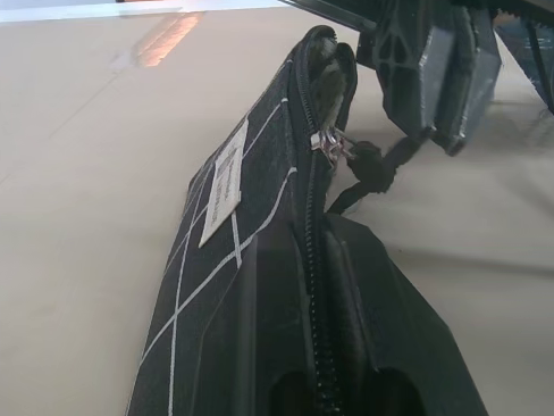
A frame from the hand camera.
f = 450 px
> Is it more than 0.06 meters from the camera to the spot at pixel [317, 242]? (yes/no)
Yes.
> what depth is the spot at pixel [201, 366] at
6.4 centimeters.
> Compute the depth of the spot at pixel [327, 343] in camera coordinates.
6.7 centimeters.
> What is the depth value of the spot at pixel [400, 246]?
22.3 centimeters.
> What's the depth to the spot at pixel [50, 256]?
25.1 centimeters.
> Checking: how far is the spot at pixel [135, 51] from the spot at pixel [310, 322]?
52.2 centimeters.
